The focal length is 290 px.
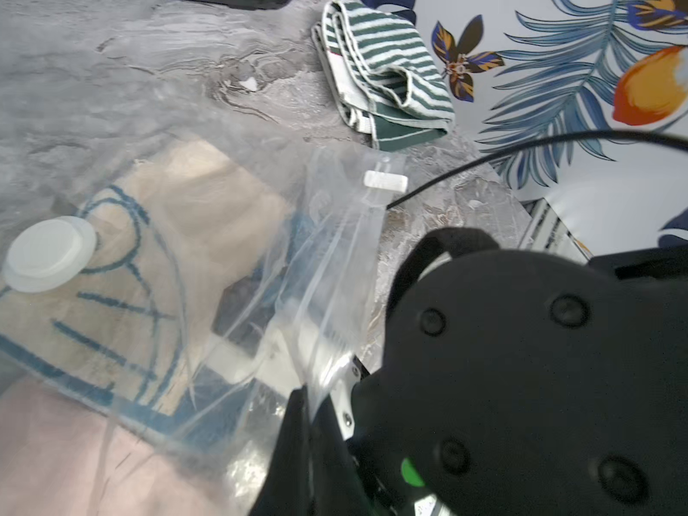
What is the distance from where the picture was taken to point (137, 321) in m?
0.21

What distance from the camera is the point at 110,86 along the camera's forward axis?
9.76 inches

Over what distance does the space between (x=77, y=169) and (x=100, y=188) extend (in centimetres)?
2.3

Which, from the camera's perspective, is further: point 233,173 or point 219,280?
point 233,173

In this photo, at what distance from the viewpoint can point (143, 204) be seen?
9.33 inches

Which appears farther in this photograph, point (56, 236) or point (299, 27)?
point (299, 27)

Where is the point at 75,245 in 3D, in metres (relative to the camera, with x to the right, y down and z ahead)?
(-0.204, -0.009, 0.198)

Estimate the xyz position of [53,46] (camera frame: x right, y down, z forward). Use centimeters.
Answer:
(-26.9, -18.3, 23.2)

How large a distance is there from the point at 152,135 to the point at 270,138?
11.9cm

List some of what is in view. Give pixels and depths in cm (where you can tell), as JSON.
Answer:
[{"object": "valve cap", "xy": [49, 254], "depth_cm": 19.0}, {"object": "vacuum bag", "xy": [330, 250]}, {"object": "blue-and-beige towel", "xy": [173, 233], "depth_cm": 24.3}]

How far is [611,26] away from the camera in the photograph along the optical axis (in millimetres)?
402

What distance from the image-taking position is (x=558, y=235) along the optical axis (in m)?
0.54

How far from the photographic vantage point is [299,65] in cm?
37.2

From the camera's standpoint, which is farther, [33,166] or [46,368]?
[33,166]

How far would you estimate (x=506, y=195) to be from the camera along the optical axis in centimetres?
50.3

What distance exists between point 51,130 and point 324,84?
30.4cm

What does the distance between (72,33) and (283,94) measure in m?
0.21

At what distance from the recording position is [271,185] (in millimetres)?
302
